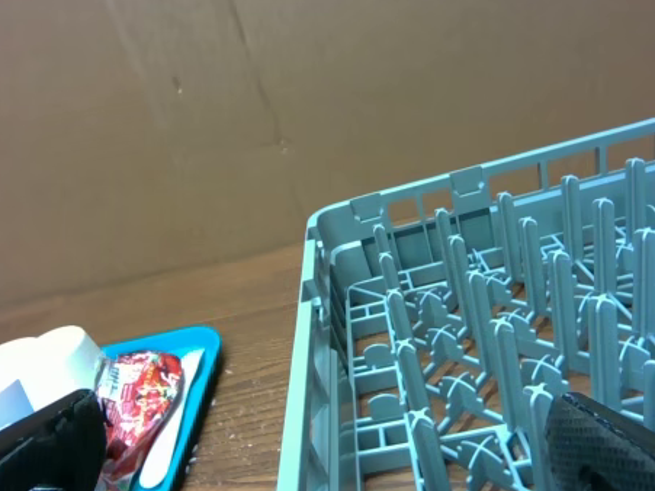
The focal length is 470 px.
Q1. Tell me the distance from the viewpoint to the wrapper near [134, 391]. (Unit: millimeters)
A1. 384 millimeters

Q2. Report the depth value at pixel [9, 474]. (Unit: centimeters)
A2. 6.7 centimeters

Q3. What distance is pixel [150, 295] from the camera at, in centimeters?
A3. 64.7 centimeters

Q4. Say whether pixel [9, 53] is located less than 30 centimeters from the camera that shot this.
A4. no

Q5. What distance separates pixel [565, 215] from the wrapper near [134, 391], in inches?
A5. 15.1 inches

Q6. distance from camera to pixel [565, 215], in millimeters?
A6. 389 millimeters

